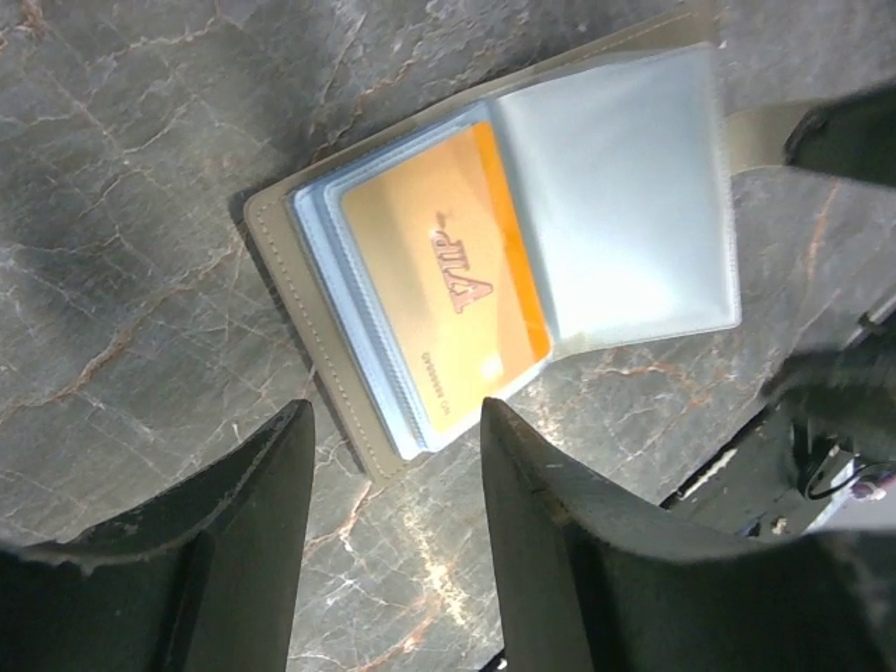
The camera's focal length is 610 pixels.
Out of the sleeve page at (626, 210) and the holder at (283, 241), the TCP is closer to the holder.
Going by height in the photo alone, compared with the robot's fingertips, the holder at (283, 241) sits higher.
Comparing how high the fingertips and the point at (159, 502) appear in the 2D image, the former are higher.
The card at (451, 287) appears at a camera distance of 19cm.
